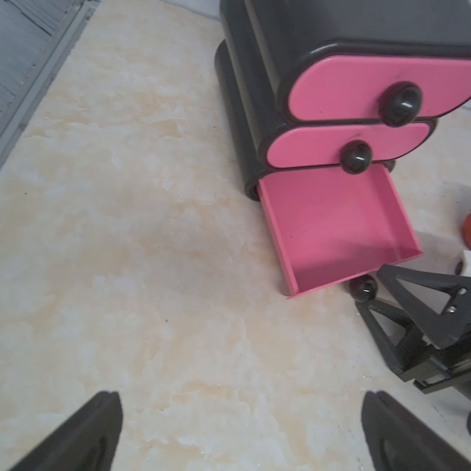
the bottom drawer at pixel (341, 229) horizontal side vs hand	right
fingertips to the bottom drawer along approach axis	23.2 cm
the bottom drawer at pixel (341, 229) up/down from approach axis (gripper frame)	4.0 cm down
